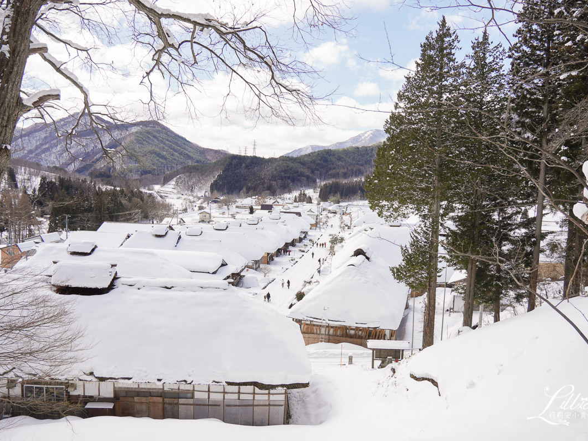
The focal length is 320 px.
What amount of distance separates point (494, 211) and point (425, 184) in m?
3.57

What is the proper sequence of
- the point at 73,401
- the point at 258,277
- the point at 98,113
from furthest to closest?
1. the point at 258,277
2. the point at 73,401
3. the point at 98,113

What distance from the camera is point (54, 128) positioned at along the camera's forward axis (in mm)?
5170

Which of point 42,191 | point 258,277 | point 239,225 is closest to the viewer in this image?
point 258,277

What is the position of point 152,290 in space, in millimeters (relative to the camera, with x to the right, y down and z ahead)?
(-5324, 2649, 12140)

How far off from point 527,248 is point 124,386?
1598cm

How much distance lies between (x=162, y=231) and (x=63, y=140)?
92.0 ft

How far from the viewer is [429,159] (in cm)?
1245

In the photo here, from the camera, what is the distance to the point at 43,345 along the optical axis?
8.87m

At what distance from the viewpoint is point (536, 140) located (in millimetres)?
11550

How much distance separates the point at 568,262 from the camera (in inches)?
489

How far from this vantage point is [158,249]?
1145 inches

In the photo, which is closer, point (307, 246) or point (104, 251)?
point (104, 251)

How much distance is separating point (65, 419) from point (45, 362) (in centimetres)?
179

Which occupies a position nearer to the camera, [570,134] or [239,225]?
[570,134]

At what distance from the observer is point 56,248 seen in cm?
2516

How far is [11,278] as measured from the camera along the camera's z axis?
11.1 metres

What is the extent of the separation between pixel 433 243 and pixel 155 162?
33.4ft

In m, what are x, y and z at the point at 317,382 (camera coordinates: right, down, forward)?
(0.94, 6.35, 12.51)

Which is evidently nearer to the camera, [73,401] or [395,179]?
[73,401]

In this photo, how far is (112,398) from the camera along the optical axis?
10298 mm

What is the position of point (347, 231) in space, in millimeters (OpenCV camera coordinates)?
(11677, 2334, 68940)

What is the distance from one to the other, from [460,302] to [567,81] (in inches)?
733
